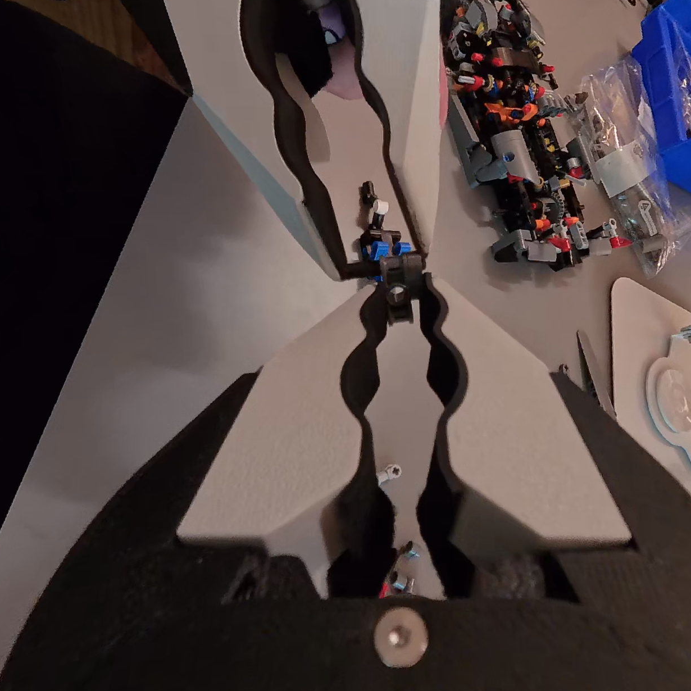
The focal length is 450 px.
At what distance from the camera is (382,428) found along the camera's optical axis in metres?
0.28

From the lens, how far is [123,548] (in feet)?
0.22

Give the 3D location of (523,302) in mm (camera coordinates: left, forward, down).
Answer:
(-150, 356, -36)

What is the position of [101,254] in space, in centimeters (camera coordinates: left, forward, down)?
(13.7, 28.1, -5.3)

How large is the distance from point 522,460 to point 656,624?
0.03 metres

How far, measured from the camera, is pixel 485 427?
0.259ft

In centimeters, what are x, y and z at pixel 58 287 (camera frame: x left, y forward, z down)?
(15.3, 27.0, -3.2)

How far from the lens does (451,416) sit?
0.271 feet

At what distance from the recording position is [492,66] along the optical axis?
347mm

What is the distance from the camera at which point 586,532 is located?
0.06 metres

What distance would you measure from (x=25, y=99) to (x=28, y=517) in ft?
0.69

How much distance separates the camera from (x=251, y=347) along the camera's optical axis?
0.856ft

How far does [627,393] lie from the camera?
1.254ft

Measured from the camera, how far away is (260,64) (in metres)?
0.13
